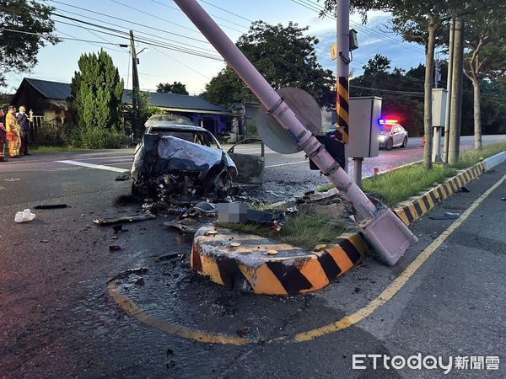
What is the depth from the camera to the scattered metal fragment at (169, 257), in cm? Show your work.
Edges: (158, 259), (178, 254)
Actual size across the view ≈ 23.6 cm
Size in the image = sqrt((178 - 158)^2 + (259 - 254)^2) = 21 px
Focal length ≈ 390 px
Distance from the camera = focal length * actual size / size in the image = 390 * 23.6 / 21 = 438.3 cm
